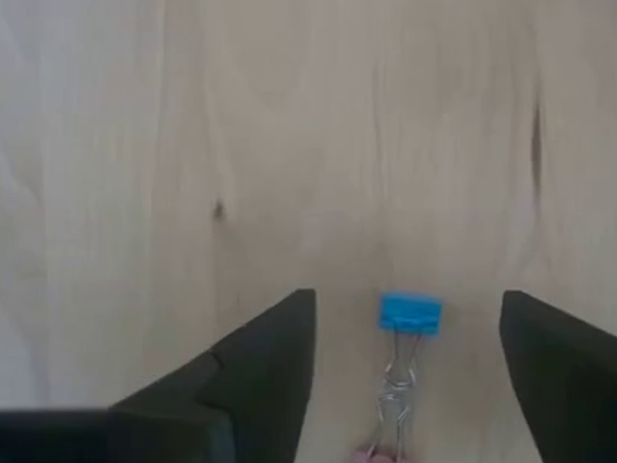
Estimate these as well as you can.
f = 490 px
Q1. From the camera, how far is the blue clip located at (410, 314) (mm)? Use a full sentence.
A1. The camera sees the blue clip located at (410, 314) at a depth of 122 mm.

Q2. the spot at pixel (293, 27) vs the spot at pixel (611, 299), which is further away
Use a full sentence.
A2. Of the spot at pixel (293, 27) and the spot at pixel (611, 299), the one sitting further away is the spot at pixel (293, 27).

Q3. Depth-wise, the spot at pixel (239, 414) or the spot at pixel (126, 314): which comes first? Use a full sentence.
A3. Of the spot at pixel (239, 414) and the spot at pixel (126, 314), nearest the camera position is the spot at pixel (239, 414).

Q4. From where this photo was taken, how far away is the spot at pixel (432, 275) (mm)? Use a full sentence.
A4. The depth at the spot at pixel (432, 275) is 125 mm.

Q5. What is the true 3D distance from the blue clip located at (410, 314) to the spot at pixel (438, 194) (mm)? Use a full sentence.
A5. The blue clip located at (410, 314) and the spot at pixel (438, 194) sit about 33 mm from each other.

